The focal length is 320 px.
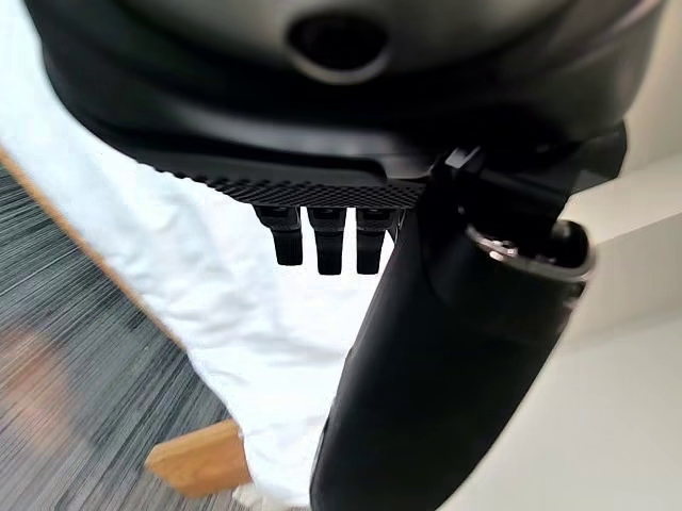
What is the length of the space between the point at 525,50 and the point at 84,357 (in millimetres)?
765

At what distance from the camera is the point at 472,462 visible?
72 millimetres

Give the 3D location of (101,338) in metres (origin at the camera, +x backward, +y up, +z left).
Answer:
(-0.615, -0.133, 0.484)

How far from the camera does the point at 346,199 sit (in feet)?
0.266

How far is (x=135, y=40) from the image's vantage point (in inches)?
1.64

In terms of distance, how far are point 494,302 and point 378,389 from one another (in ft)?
0.103

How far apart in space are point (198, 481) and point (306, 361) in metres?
0.429

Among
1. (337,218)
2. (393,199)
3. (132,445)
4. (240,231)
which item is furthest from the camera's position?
(132,445)

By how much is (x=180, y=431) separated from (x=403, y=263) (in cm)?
80.7

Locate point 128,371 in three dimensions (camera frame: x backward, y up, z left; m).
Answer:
(-0.636, -0.202, 0.448)

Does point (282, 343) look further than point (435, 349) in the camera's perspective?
Yes

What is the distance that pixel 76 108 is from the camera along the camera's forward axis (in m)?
0.052

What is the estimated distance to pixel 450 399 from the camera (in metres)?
0.065

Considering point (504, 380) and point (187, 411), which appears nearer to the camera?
point (504, 380)

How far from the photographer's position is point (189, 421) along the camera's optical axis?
0.707 metres

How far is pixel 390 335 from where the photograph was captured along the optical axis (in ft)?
0.214

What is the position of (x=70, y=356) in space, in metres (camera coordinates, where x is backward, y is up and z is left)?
(-0.562, -0.154, 0.498)

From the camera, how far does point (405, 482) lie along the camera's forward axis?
78 mm

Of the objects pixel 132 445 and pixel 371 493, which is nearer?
pixel 371 493

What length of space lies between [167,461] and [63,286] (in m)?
0.378

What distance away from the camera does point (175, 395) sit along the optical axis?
704 mm

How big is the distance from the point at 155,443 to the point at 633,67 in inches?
32.64

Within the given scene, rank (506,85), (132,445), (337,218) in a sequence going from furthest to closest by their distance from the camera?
1. (132,445)
2. (337,218)
3. (506,85)
